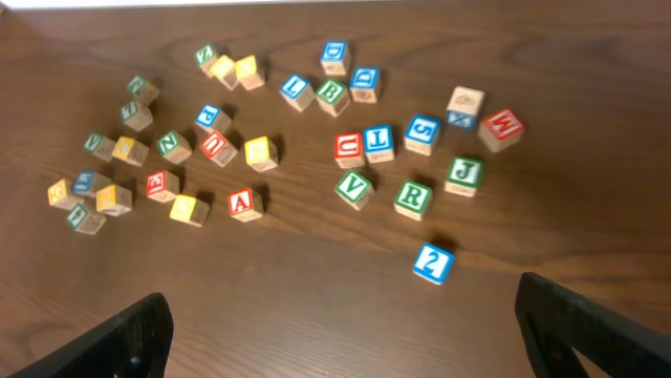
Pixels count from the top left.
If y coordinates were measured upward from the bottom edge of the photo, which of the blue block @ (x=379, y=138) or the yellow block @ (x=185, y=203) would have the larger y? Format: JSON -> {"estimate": "the blue block"}
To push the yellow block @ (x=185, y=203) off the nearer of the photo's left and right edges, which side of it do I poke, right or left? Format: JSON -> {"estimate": "right"}
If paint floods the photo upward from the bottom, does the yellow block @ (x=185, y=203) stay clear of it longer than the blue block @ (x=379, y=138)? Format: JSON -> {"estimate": "no"}
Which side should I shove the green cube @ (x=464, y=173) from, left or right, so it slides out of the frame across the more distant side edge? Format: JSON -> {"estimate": "right"}
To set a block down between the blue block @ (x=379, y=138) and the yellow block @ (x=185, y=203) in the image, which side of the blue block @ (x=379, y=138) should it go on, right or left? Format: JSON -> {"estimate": "left"}
